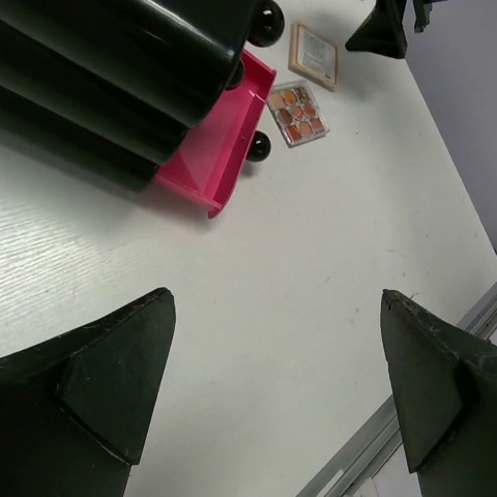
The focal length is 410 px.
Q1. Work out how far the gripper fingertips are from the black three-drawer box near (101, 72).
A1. About 15.3 centimeters

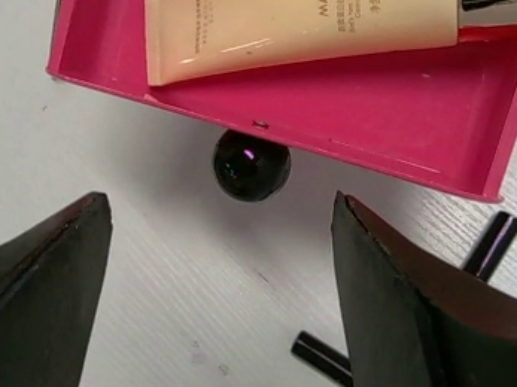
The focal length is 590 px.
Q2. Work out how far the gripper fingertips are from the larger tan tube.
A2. About 9.0 centimeters

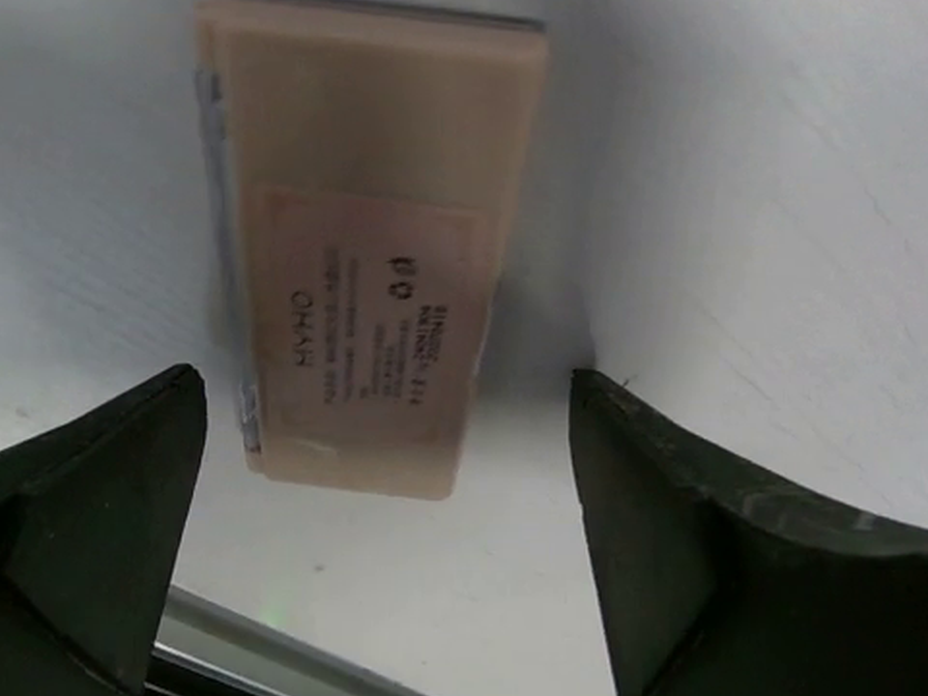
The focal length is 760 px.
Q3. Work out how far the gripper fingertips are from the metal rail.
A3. About 15.3 centimeters

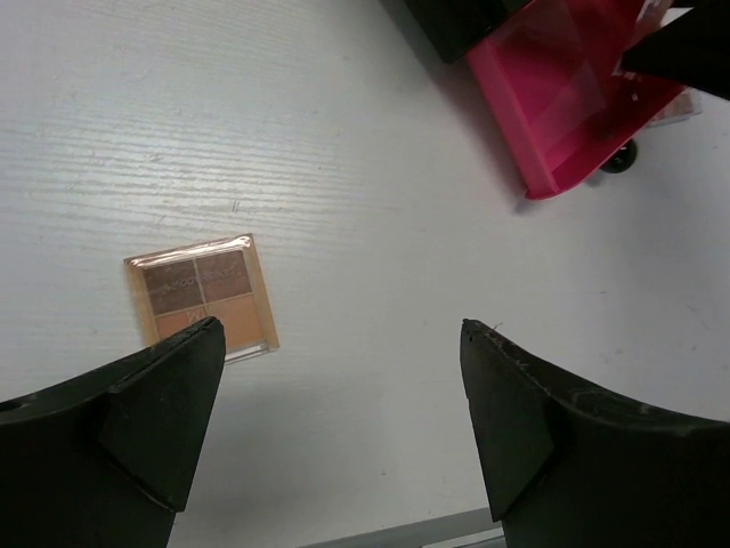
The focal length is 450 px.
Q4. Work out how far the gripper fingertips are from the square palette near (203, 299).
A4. About 12.3 centimeters

